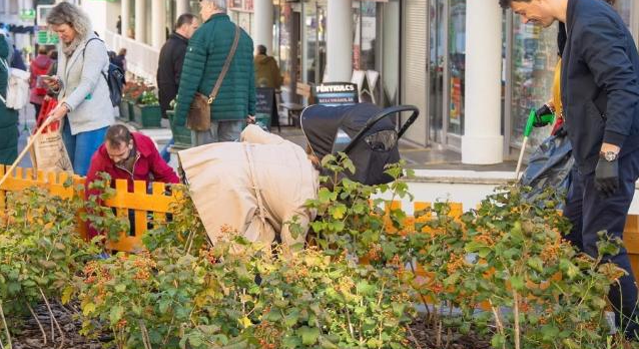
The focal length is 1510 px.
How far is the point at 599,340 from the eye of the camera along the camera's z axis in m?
5.85

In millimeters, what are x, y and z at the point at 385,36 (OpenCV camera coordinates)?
(984, -2065, 22698)

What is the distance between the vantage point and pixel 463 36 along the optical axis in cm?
1914

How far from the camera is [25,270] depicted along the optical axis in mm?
7064

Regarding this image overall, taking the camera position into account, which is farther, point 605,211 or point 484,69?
point 484,69

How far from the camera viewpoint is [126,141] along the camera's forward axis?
883 cm

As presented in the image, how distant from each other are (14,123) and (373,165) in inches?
208

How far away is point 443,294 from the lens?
6613mm

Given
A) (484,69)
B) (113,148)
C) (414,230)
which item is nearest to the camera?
(414,230)

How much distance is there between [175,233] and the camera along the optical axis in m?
7.49

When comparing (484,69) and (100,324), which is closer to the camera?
(100,324)

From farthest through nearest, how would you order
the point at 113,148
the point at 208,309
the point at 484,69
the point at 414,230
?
1. the point at 484,69
2. the point at 113,148
3. the point at 414,230
4. the point at 208,309

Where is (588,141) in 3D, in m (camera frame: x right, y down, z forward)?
(1.11, -0.13, 6.23)

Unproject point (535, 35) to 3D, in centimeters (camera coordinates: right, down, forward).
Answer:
(245, -157, 1717)

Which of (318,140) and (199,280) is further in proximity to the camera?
(318,140)

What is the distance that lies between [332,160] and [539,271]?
161 centimetres

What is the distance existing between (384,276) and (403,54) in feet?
52.7

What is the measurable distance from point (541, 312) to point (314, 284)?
0.88m

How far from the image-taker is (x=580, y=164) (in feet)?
20.7

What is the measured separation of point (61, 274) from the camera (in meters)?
6.87

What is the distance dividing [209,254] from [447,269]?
1.08 metres

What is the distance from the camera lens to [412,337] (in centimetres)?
644

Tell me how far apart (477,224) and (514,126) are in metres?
11.6
